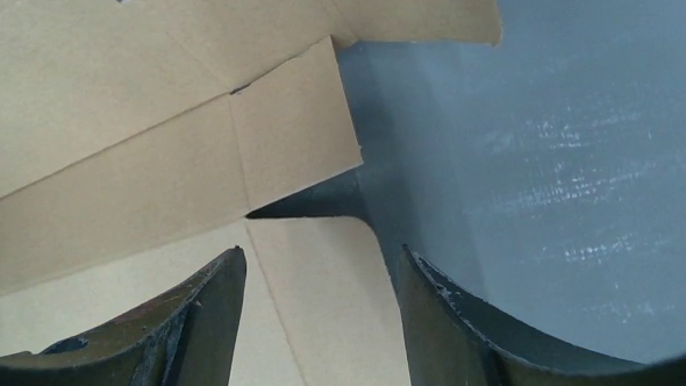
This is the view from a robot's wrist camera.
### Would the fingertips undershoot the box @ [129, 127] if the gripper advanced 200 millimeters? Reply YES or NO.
NO

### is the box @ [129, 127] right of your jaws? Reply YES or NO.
NO

